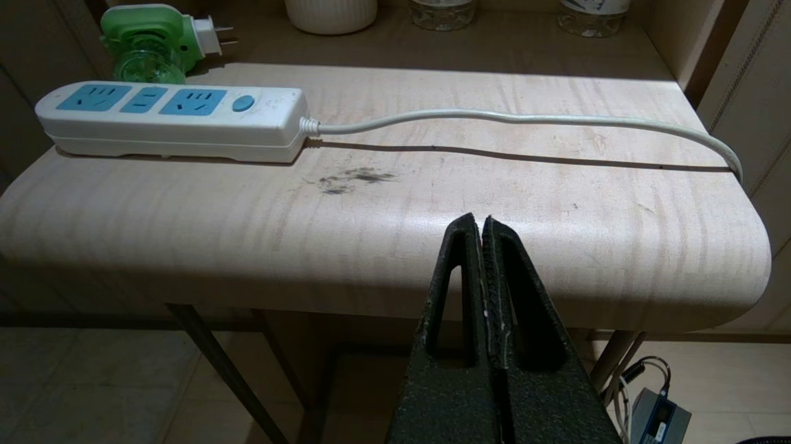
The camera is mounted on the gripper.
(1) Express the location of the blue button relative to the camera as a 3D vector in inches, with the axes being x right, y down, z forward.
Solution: (-5.3, -3.8, 11.6)
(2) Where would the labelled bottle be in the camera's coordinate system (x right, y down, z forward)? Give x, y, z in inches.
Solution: (6.3, -9.0, 17.6)
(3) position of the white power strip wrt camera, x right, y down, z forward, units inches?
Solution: (-8.8, -3.4, 11.5)
